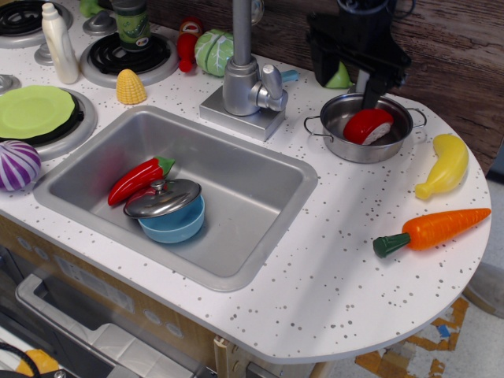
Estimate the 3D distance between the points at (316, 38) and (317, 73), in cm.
3.8
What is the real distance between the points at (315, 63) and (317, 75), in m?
0.017
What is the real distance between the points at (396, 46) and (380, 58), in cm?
1.9
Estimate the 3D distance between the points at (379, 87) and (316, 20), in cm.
8.2
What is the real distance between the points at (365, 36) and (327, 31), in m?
0.043
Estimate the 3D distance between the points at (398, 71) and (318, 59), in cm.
7.7
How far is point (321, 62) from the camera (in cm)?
44.5
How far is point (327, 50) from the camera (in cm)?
43.9
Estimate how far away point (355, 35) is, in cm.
39.4
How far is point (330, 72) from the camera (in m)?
0.475
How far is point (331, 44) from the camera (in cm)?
43.5
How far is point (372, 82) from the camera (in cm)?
41.7
